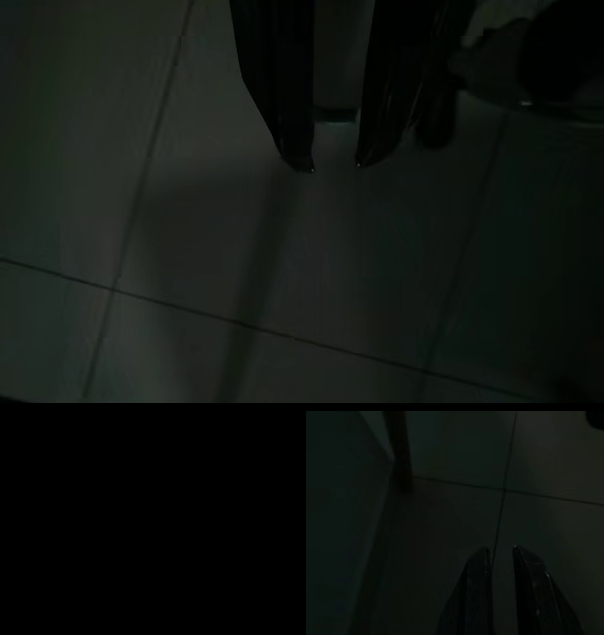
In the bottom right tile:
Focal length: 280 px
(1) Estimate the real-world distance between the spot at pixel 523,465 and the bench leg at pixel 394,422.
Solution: 0.383m
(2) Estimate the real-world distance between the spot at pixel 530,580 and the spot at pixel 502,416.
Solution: 0.821m
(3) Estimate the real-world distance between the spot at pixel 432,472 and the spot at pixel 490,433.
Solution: 0.204m
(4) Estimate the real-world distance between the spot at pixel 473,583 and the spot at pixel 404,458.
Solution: 0.609m
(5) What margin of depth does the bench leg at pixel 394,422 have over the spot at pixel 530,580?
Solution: 0.464m
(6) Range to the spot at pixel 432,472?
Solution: 0.807m
